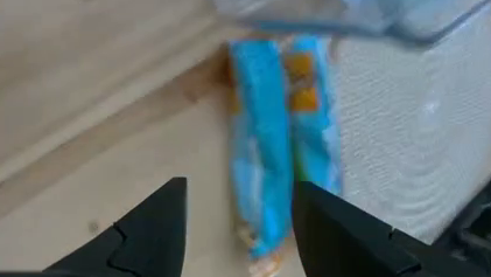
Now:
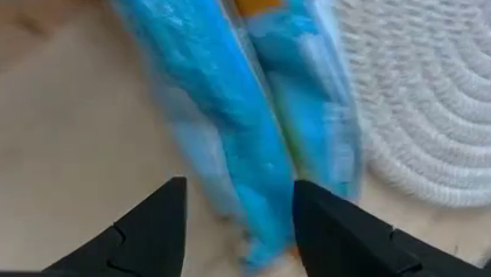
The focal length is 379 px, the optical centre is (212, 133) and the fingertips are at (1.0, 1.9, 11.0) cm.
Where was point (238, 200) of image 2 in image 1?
[259, 213]
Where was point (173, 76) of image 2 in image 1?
[254, 135]
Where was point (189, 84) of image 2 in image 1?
[260, 140]
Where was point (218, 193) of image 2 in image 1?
[246, 207]
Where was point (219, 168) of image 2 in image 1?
[255, 192]
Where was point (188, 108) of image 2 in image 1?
[252, 153]
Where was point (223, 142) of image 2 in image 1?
[264, 176]
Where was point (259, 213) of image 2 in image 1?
[270, 222]
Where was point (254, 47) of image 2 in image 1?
[292, 127]
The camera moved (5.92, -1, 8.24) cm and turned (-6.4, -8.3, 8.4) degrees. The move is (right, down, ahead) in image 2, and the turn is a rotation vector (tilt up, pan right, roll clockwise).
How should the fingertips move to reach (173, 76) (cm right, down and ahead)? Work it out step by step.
Match in image 1: (254, 135)
Lens distortion: small
Without the rotation = (254, 135) rotated by (6.4, 8.3, -8.4) degrees = (308, 82)
Parallax in x = 308 - 173 = 135 px
Pixels from centre = 308 - 212 = 96 px
Depth = (focal length × move right - pixels from centre × move ahead) / parallax = (379 × 5.92 - 96 × 8.24) / 135 = (2243.68 - 791.04) / 135 = 1452.64 / 135 = 10.8 cm
Right of the camera = (x - centre x) × depth / focal length = (173 - 212) × 10.8 / 379 = -1.1 cm
Down from the camera = (y - centre y) × depth / focal length = (76 - 133) × 10.8 / 379 = -1.6 cm
Offset = (right, down, depth) - fingertips = (-1.1, -1.6, 10.8) - (1.0, 1.9, 11.0) = (-2.1, -3.5, -0.2) cm
If I closed now, would that point be between the fingertips? no
